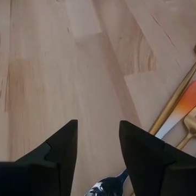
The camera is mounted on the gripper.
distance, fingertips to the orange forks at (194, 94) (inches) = 5.3
